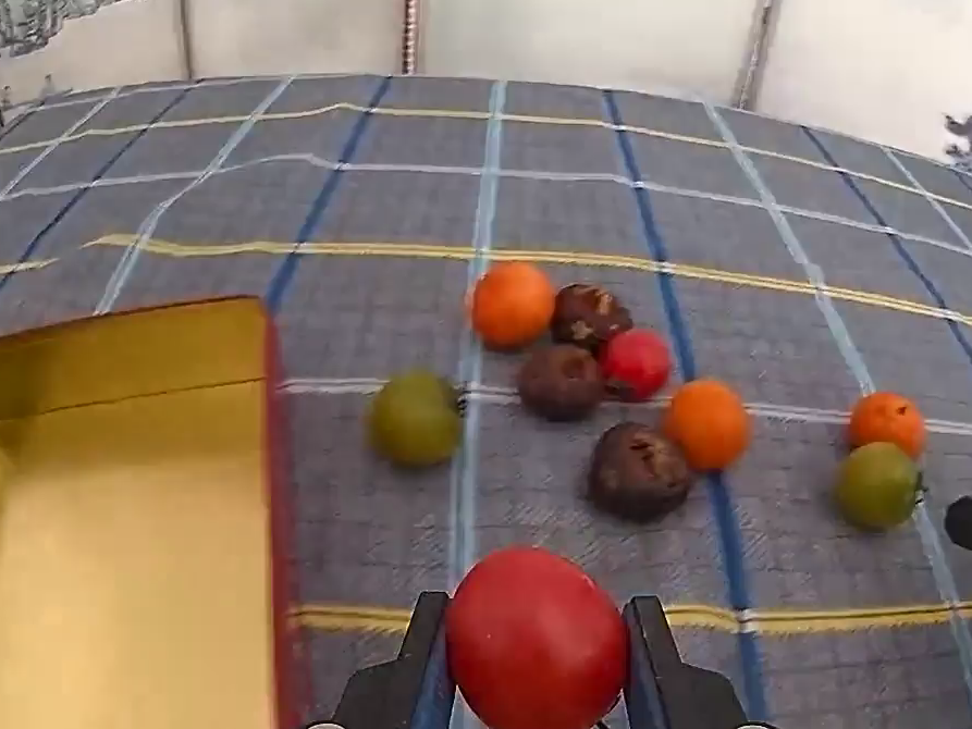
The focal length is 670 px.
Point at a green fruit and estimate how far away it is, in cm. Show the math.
Pixel: (414, 411)
Edge pixels: (415, 370), (415, 466)
Apparent size = 466 - 370 = 96 px
Physical size: about 3.5 cm
Depth = focal length * physical size / apparent size = 670 * 3.5 / 96 = 24.4 cm
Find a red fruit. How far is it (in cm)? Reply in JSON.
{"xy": [534, 637], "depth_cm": 10.1}
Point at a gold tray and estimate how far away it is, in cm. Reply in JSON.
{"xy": [63, 597], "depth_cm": 19.7}
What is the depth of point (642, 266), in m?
0.368
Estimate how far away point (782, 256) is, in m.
0.399
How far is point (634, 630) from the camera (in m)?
0.108
